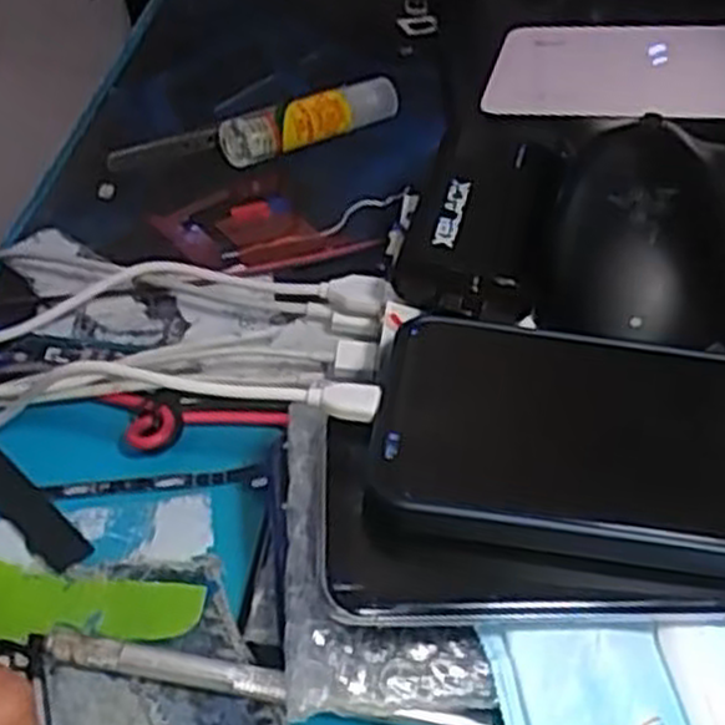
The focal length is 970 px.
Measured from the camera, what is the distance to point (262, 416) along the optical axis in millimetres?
327

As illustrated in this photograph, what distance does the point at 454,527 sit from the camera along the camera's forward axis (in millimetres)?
244

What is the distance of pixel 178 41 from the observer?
1.717 ft

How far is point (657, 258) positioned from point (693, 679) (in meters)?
0.138

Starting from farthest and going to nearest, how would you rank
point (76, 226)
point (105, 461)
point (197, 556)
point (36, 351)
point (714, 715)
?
point (76, 226) → point (36, 351) → point (105, 461) → point (197, 556) → point (714, 715)

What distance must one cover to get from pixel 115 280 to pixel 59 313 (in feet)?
0.076

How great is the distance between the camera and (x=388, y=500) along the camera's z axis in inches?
9.62

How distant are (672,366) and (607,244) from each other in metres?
0.048

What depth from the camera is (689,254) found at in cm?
32.4

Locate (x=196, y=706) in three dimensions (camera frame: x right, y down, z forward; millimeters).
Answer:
(-44, 91, 261)

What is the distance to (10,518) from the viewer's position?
300 millimetres

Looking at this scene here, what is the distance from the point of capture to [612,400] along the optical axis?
0.986ft

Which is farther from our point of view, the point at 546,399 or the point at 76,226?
the point at 76,226

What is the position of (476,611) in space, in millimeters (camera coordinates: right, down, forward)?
(28, 61, 237)

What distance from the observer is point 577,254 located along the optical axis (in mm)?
316

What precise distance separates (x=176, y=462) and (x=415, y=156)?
205 mm

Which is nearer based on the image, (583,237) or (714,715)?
(714,715)

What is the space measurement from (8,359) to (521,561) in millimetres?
210

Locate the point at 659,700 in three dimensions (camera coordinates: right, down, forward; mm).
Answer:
(74, 84, 235)

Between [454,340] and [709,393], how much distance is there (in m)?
0.080

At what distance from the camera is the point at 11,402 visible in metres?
0.329

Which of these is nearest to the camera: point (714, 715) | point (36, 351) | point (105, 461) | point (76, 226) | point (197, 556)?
point (714, 715)

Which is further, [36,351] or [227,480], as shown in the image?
[36,351]
